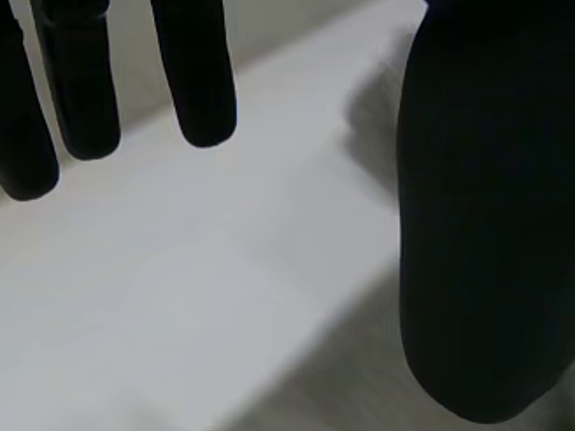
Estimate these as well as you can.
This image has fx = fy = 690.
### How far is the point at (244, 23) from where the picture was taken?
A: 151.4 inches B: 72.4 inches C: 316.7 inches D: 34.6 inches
D

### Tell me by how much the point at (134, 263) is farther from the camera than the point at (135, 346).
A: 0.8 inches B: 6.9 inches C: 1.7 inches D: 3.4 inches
D

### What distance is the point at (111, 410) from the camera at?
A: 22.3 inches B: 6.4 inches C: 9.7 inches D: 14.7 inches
D

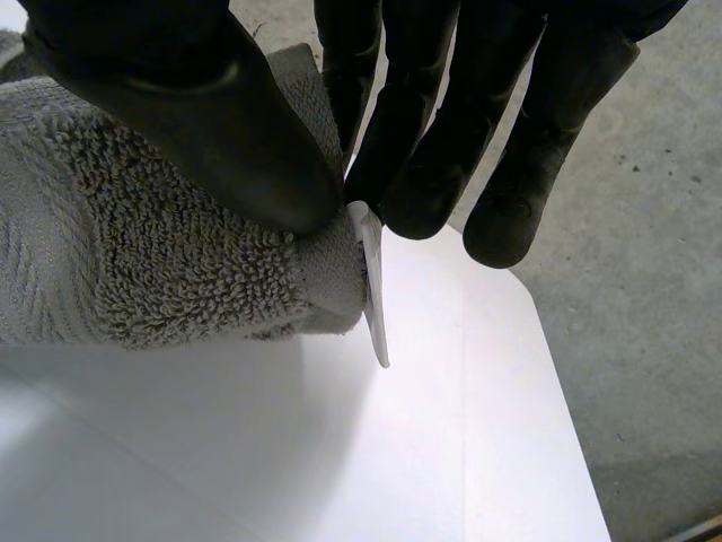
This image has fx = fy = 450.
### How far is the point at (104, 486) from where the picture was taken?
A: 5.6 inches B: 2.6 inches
A

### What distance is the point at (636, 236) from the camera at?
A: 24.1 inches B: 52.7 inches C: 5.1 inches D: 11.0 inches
A

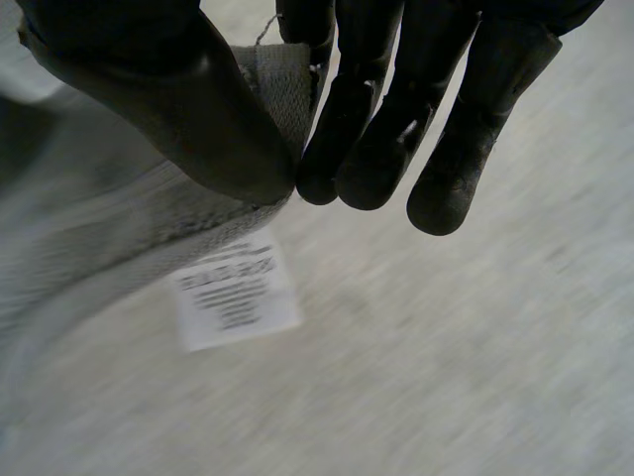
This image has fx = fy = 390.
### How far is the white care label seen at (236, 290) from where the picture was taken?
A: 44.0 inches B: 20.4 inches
B

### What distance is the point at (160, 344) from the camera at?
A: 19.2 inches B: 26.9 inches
A

